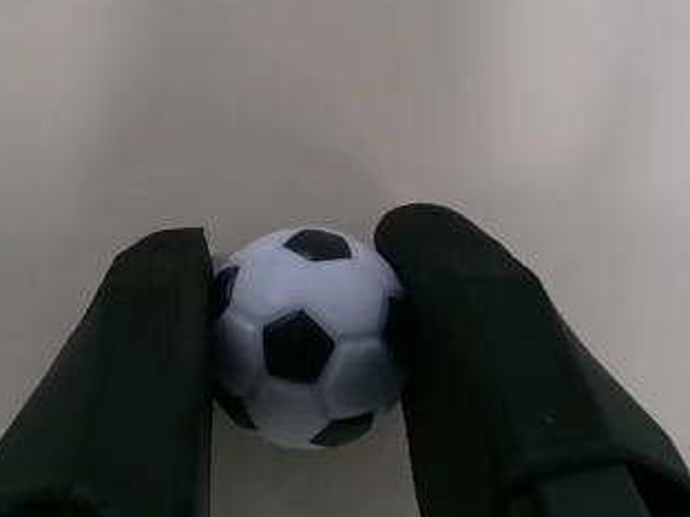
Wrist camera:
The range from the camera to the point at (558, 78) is 0.123 m.
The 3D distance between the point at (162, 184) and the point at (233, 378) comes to 0.034 m.
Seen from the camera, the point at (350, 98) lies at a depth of 0.117 m.
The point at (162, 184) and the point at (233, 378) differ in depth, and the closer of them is the point at (233, 378).
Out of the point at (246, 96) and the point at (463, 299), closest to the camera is the point at (463, 299).
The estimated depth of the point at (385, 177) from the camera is 0.114 m.
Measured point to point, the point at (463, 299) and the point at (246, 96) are 0.050 m apart.
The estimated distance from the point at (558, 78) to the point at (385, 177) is 0.030 m.
